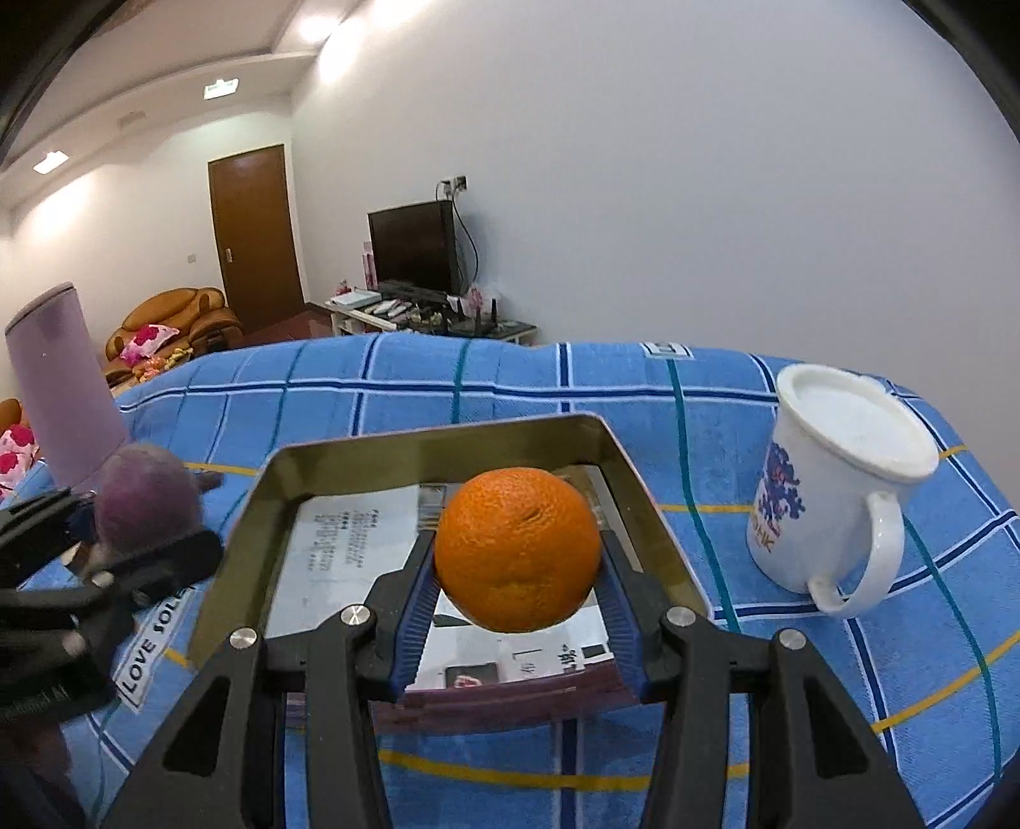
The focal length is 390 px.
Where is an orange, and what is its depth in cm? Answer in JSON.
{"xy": [518, 548], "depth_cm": 9.3}
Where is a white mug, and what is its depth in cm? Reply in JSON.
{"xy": [848, 456], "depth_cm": 11.2}
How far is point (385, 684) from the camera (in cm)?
6.3
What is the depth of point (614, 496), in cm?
22.1
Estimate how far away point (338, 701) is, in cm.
5.3
